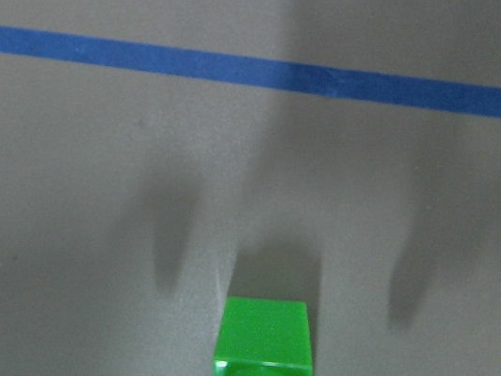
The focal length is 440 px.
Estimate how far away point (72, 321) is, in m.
0.191
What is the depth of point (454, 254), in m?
0.163
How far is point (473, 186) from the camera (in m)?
0.157
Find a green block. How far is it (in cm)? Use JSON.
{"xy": [265, 334], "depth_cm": 15.7}
